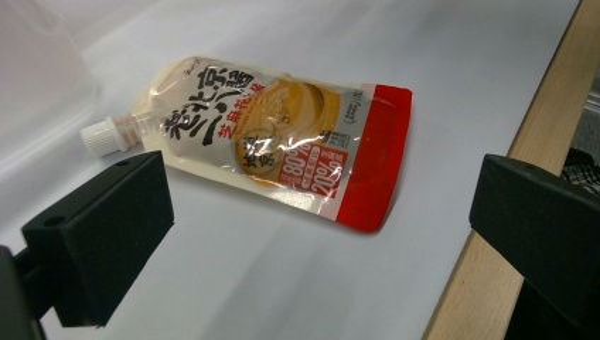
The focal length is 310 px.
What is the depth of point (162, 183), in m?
0.084
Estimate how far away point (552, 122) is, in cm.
19.1
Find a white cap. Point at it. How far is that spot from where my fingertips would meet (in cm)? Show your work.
Where the fingertips would meet: pixel (327, 175), depth ≈ 11.2 cm
White cap: pixel (111, 136), depth ≈ 16.4 cm
Forward = object depth - fingertip depth = 16.4 - 11.2 = 5.2 cm
Right of the fingertips ≈ -11.2 cm
Down from the fingertips ≈ -2.0 cm
Straight-line distance = √(forward² + right² + down²) = √(5.2² + (-11.2)² + (-2.0)²) = 12.5 cm
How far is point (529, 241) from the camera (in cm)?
7.3
